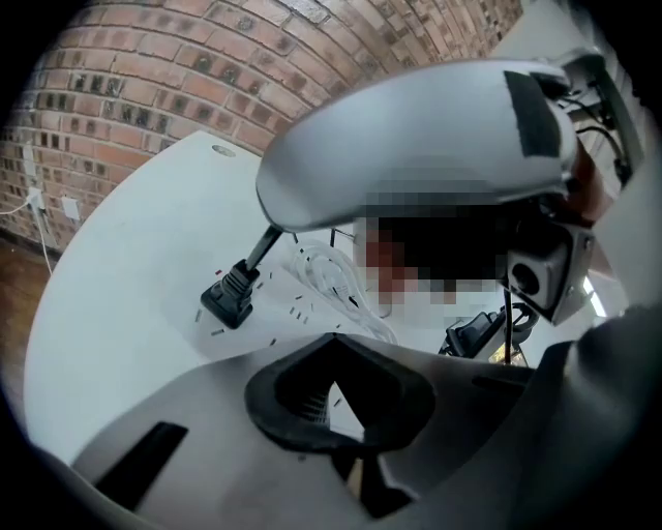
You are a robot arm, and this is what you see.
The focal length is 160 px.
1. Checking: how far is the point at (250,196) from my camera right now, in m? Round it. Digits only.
0.23
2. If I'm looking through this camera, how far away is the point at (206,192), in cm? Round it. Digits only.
16
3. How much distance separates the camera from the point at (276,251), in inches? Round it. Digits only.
7
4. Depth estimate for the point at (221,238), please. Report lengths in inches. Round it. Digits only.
6
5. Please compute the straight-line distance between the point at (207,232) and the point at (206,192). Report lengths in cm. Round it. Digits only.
8
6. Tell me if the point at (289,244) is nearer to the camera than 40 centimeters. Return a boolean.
true
